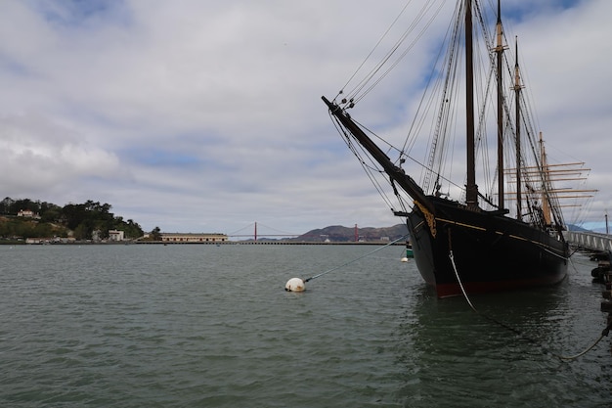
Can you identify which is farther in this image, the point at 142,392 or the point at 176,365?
the point at 176,365

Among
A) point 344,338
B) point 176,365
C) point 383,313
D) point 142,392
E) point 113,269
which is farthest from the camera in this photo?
point 113,269

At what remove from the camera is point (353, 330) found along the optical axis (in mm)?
15203

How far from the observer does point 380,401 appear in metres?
8.62

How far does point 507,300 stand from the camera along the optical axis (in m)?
21.0

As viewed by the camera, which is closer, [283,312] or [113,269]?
[283,312]

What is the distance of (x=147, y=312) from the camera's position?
19.0m

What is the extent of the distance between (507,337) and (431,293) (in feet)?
34.8

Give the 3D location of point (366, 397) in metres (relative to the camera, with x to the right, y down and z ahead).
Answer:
(1.28, 4.13, 8.79)

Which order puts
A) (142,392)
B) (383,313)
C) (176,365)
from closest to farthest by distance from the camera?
(142,392) → (176,365) → (383,313)

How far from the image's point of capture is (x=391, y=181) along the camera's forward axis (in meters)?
19.7

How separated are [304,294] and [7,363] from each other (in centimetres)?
1609

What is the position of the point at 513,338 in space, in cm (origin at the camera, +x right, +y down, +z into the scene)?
(692, 446, 1370)

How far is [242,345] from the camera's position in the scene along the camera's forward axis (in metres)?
13.1

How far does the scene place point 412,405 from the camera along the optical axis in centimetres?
845

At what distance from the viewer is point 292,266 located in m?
54.9

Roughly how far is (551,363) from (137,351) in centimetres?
1176

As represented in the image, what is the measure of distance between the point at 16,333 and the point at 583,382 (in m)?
17.9

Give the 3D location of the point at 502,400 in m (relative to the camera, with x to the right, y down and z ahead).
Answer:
(4.06, 4.05, 8.48)

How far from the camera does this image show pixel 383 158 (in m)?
18.8

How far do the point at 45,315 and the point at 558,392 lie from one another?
19.6 m

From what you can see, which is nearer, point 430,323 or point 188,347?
point 188,347

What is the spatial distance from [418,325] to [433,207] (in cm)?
564
